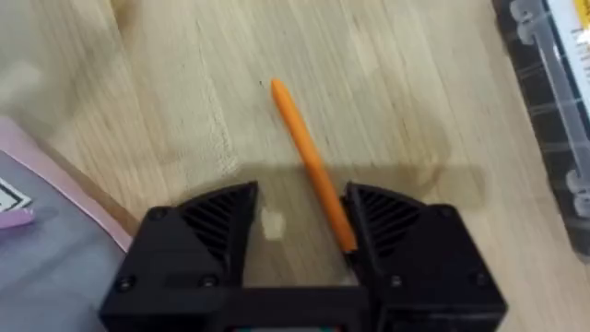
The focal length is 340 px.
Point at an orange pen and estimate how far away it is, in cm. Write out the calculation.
Pixel: (289, 112)
Edge pixels: (275, 79), (352, 250)
Size in the image = √((352 − 275)² + (250 − 79)²) = 188 px
True size ≈ 11.5 cm
Distance from the camera = focal length × true size / size in the image = 340 × 11.5 / 188 = 20.8 cm
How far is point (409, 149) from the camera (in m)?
0.211
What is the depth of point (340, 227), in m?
0.204
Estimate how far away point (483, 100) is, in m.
0.213
